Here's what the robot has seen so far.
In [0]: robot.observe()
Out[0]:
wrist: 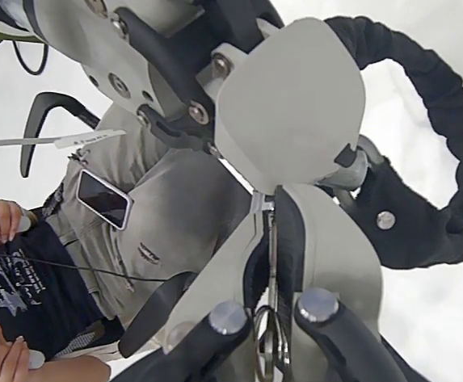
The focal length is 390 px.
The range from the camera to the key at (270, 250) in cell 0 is 111 mm.
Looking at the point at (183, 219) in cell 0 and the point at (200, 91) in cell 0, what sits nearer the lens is the point at (200, 91) in cell 0.
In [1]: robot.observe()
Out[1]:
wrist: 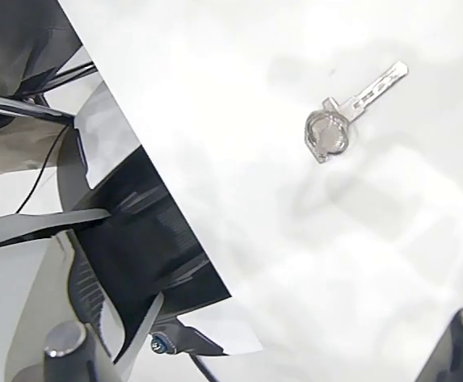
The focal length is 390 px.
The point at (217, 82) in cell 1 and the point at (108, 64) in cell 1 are 91 mm apart.
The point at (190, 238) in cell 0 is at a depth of 742 mm.
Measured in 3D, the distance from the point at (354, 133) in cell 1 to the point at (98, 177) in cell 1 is 669 mm.
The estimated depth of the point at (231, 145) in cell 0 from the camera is 119 mm.
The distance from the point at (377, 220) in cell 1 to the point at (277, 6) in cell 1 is 125 mm.
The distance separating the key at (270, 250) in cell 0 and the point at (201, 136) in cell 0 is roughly 67 mm.
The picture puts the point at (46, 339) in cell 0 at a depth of 785 mm.
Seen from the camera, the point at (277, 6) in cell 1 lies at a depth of 199 mm.
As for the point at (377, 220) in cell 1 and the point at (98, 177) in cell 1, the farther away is the point at (98, 177) in cell 1.
